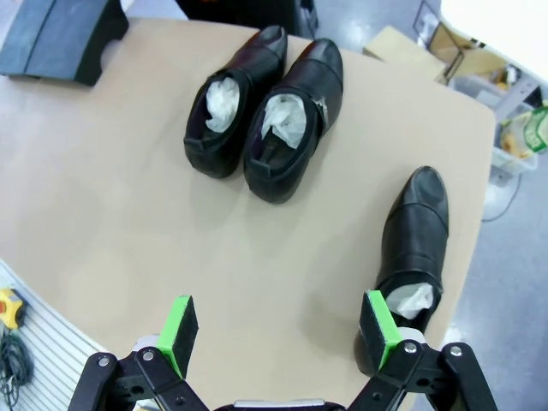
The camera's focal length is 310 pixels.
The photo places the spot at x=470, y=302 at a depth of 113cm.
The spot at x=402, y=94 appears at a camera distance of 44cm.
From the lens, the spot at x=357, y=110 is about 44cm away.
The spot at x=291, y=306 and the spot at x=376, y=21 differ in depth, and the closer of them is the spot at x=291, y=306.
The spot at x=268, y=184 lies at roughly 35cm from the camera.
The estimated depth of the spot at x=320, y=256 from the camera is 40cm.
